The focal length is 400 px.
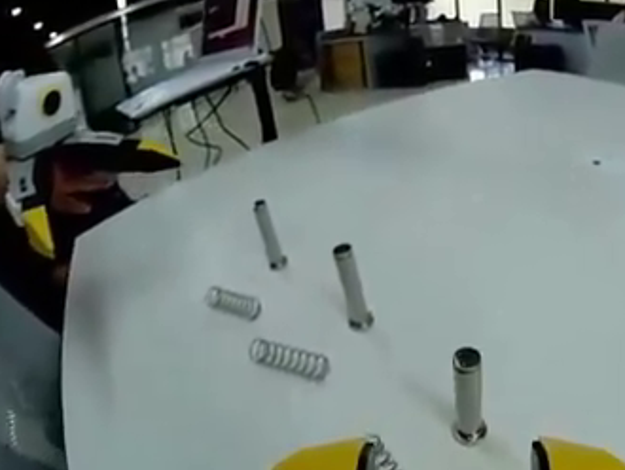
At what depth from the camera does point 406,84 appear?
491.9 centimetres

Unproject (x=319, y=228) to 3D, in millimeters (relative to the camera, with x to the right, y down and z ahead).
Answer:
(6, -6, 386)

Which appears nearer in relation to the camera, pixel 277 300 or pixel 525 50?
pixel 277 300

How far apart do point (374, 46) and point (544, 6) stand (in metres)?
2.38

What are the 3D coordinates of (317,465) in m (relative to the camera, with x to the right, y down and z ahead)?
(-0.002, 0.057, 0.090)

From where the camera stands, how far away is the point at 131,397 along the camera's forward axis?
0.824 feet

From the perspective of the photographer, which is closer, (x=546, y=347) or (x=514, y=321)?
(x=546, y=347)

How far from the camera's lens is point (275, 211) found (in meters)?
0.45

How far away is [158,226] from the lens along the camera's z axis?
513 millimetres

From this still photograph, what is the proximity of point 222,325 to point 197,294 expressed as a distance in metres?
0.06

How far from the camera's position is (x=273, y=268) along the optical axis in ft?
1.13

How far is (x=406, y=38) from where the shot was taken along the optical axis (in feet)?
15.47

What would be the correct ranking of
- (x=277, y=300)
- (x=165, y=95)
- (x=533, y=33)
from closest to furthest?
(x=277, y=300), (x=165, y=95), (x=533, y=33)

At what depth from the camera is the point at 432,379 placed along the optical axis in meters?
0.20

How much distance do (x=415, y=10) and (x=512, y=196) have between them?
542.5 centimetres

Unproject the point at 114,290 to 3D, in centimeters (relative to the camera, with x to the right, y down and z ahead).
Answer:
(-21.9, 5.2, 39.5)

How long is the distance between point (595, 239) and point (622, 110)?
0.52 meters

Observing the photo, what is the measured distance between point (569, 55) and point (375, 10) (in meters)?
2.67

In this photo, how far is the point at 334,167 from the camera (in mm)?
522

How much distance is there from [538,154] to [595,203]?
0.476ft

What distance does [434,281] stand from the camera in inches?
10.70

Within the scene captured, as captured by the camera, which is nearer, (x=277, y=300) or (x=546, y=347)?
(x=546, y=347)

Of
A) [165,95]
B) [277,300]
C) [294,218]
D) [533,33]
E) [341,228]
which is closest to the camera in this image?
[277,300]
